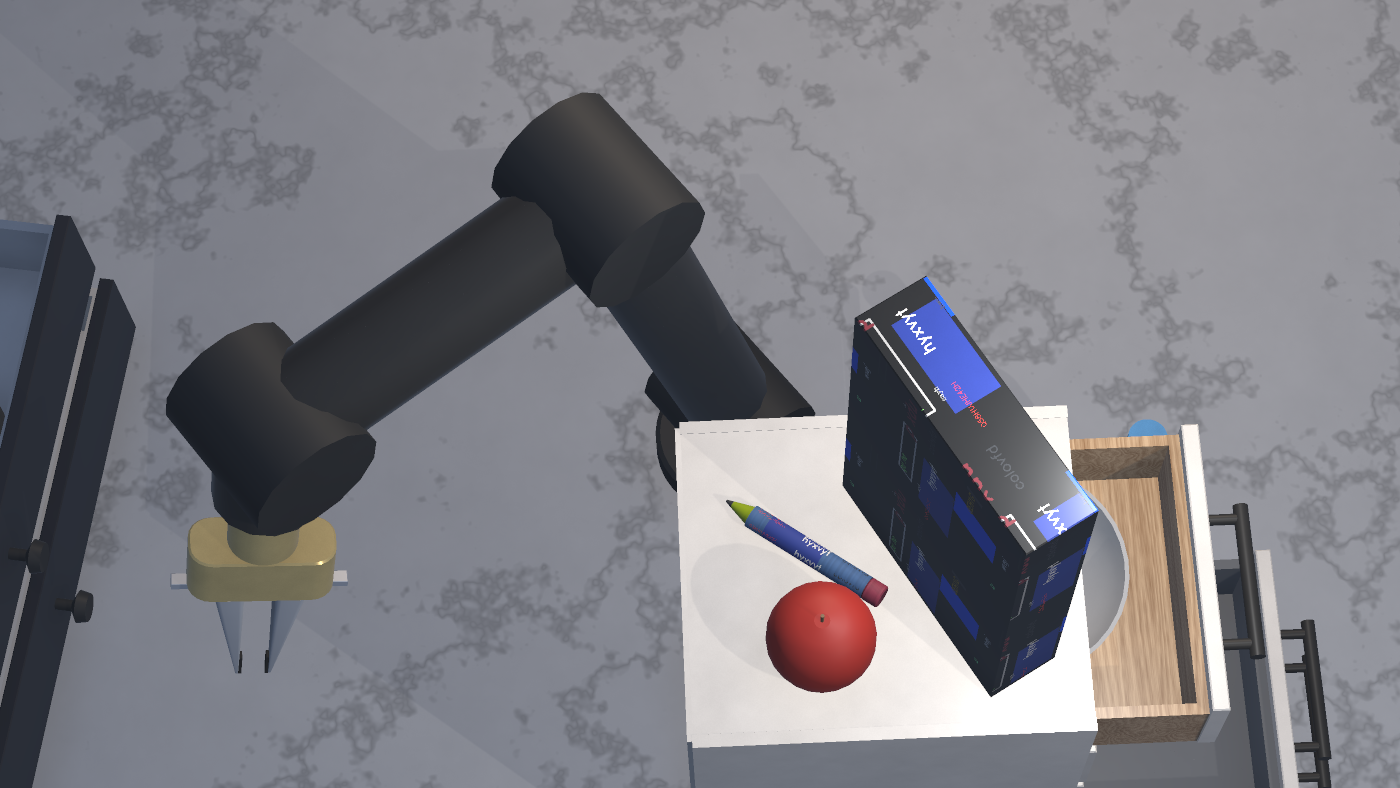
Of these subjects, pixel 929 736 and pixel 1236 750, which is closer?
pixel 929 736

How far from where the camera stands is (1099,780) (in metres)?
2.346

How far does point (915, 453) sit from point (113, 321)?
0.946 metres

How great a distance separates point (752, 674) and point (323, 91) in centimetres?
93.1

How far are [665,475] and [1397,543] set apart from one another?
0.629 m

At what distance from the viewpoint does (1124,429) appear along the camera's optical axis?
2.572 m

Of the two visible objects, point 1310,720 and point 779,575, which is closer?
point 779,575

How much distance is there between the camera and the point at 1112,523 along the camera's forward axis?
6.862 feet

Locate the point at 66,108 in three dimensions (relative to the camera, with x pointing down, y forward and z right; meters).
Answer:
(-0.262, 2.715, -0.582)

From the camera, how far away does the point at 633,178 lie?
6.346 ft

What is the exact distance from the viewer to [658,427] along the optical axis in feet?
8.350

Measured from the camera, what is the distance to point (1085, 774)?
214.2 centimetres

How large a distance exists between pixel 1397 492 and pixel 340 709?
92.2cm

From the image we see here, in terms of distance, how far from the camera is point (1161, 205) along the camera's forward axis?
2.656 meters

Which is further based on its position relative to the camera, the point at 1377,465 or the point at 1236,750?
the point at 1377,465

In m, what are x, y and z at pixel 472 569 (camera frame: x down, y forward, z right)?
(0.150, 2.533, -0.195)

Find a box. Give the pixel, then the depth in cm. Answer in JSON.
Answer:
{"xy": [962, 486], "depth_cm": 178.2}

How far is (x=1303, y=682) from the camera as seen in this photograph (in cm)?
248.1
